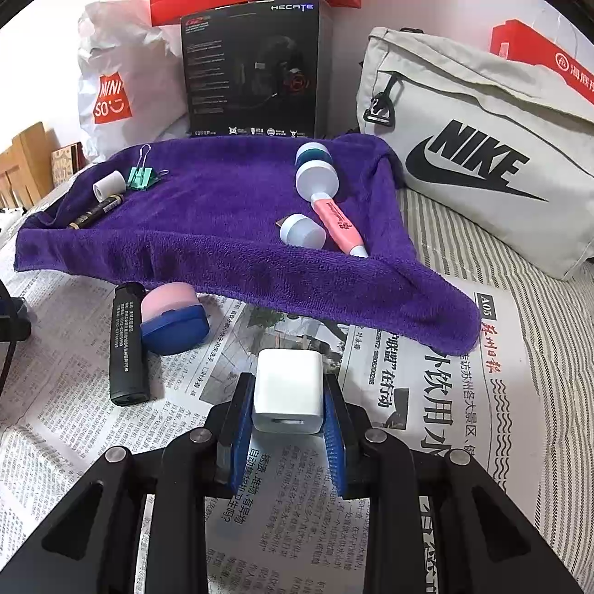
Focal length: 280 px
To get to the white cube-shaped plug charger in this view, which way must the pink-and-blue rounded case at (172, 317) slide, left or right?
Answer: Right.
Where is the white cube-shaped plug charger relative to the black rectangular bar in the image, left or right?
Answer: Right.
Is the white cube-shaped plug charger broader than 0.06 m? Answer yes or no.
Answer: No.
